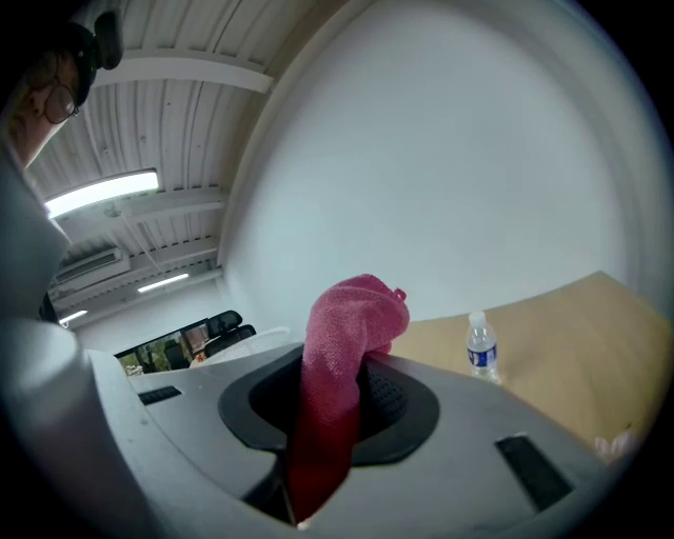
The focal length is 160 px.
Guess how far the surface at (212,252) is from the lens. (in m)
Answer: 3.343 m
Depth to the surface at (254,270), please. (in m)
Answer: 1.943 m
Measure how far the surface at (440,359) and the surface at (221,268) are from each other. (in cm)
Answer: 435.0 cm
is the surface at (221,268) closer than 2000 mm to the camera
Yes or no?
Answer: No
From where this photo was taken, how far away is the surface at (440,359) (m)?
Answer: 0.435 m
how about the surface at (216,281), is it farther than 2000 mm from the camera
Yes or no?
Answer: Yes
